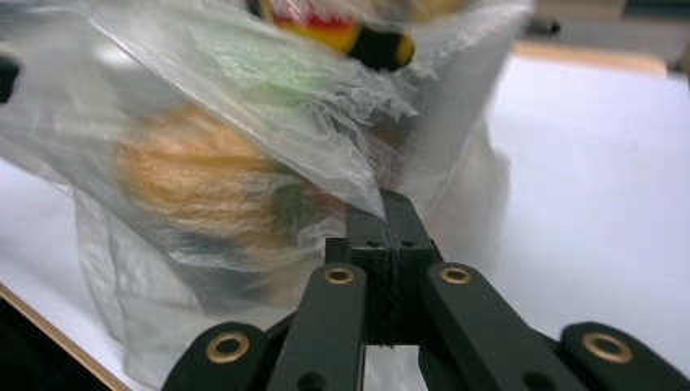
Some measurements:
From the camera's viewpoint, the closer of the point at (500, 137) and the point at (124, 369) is the point at (124, 369).
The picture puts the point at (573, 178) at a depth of 290mm.
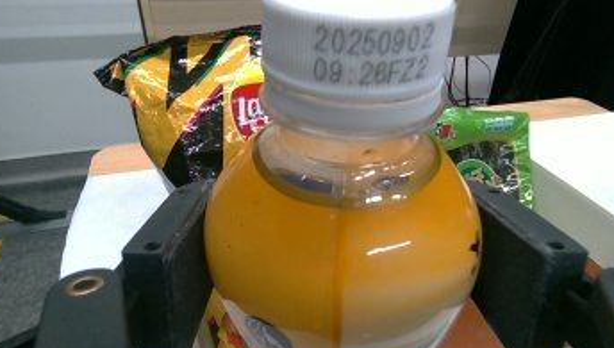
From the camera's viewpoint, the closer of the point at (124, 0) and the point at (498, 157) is the point at (498, 157).
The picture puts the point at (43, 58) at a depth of 1172mm.
